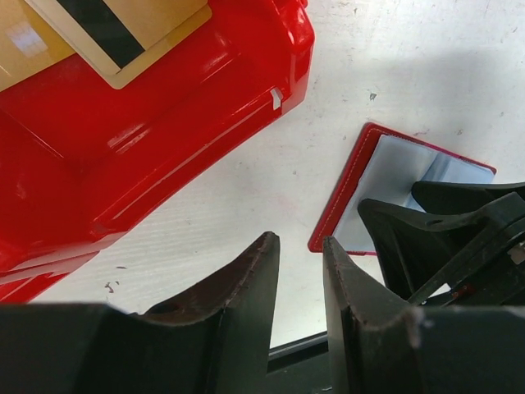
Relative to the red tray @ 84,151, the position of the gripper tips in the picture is lower.
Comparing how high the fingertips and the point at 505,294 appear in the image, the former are higher.
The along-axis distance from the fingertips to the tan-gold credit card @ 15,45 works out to 4 cm.
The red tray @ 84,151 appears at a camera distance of 16 cm.
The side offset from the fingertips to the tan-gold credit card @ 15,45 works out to 10 cm to the left.
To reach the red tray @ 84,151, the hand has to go left.
